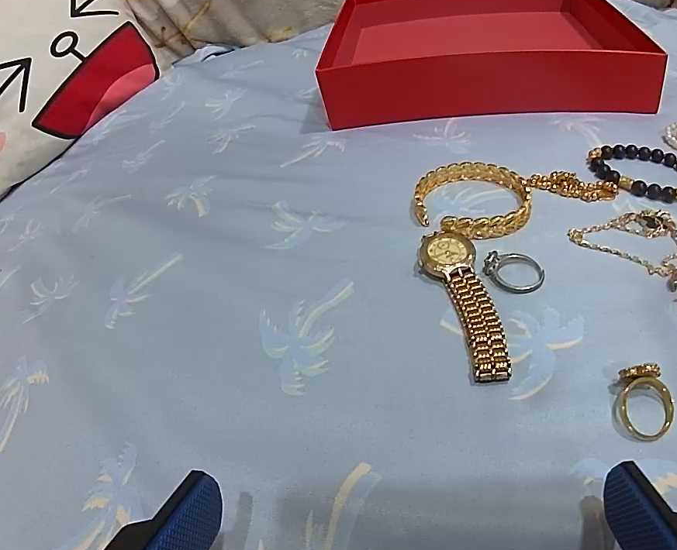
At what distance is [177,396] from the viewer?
0.173m

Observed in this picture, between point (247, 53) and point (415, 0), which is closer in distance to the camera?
point (415, 0)

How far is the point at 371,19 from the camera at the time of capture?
480 millimetres

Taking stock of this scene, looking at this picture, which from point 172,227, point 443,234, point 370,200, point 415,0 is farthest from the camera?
point 415,0

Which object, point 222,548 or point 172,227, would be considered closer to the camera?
point 222,548

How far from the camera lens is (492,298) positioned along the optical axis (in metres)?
0.175

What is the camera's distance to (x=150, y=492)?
5.60 inches

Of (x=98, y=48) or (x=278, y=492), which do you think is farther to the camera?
(x=98, y=48)

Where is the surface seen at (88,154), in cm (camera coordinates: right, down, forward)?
(-27.5, -13.6, 45.9)

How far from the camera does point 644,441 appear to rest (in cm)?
11.5

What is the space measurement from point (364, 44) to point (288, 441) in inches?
16.52

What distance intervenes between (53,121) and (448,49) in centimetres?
44.0

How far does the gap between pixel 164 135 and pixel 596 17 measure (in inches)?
16.54

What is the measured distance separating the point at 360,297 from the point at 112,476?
120 millimetres

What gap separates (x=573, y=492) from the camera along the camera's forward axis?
4.36 inches

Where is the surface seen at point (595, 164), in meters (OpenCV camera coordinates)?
(0.138, -0.065, 0.230)

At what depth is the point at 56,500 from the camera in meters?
0.146

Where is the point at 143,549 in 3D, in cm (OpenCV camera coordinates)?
(-4.0, 5.1, 7.6)

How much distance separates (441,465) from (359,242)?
118mm

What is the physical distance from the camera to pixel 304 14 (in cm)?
57.9

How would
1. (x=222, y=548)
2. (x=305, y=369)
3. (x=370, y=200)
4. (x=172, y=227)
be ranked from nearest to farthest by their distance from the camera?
1. (x=222, y=548)
2. (x=305, y=369)
3. (x=370, y=200)
4. (x=172, y=227)

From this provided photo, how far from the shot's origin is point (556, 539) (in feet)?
0.335

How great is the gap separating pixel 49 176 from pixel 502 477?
0.523m
